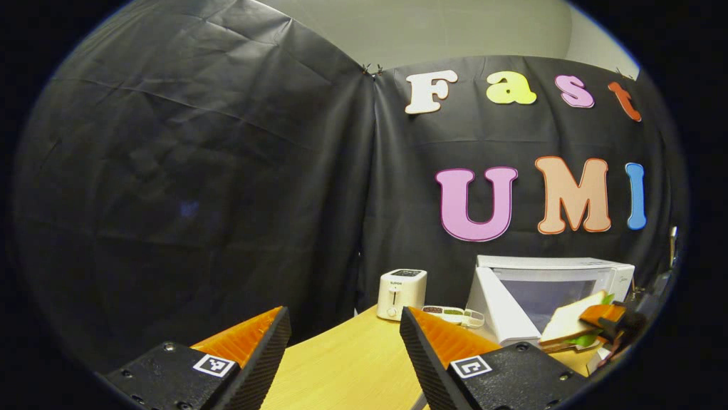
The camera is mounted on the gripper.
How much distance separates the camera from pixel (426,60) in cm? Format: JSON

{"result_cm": 105.7}

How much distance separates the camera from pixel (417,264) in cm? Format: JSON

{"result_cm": 83.4}

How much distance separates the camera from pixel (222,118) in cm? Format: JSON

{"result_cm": 45.5}

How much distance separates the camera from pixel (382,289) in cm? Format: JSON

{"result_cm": 63.1}

